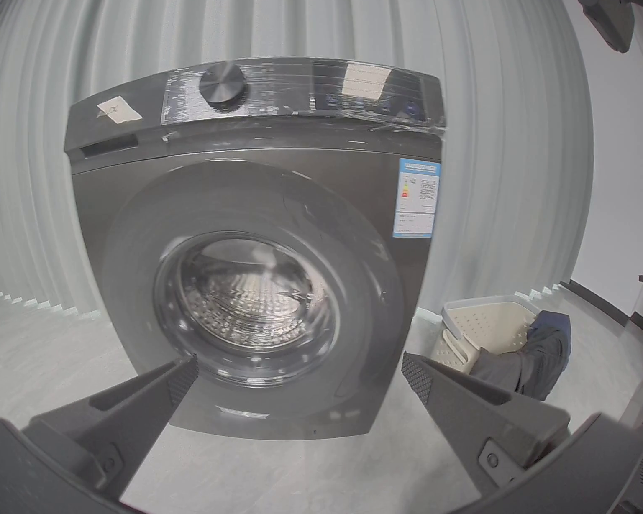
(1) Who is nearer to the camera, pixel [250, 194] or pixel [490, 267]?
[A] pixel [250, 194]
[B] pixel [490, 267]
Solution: A
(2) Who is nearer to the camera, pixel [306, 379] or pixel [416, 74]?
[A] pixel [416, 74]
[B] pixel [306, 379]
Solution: A
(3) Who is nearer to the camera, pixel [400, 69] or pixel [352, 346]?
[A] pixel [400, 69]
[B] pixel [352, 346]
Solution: A
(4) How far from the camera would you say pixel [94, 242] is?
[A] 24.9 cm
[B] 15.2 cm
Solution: A
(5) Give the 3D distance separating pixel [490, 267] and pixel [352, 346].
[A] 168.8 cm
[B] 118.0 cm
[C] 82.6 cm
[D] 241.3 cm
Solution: B
